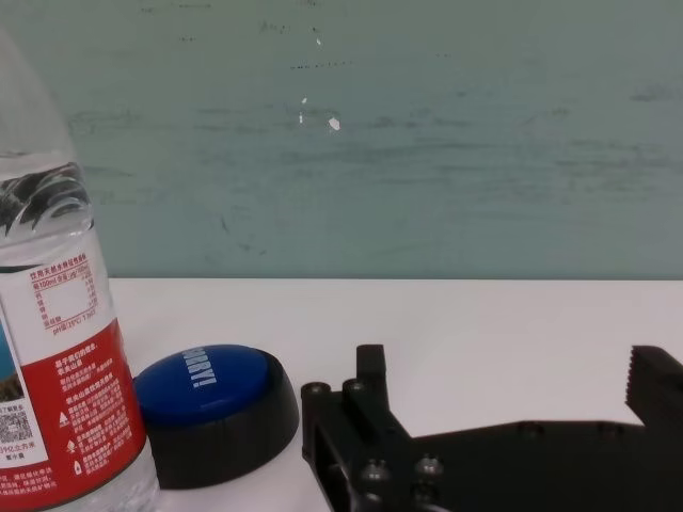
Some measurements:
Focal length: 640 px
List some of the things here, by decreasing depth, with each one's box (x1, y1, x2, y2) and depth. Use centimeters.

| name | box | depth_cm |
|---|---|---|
| blue push button | [134, 345, 269, 427] | 29.4 |
| clear plastic water bottle | [0, 28, 158, 512] | 22.1 |

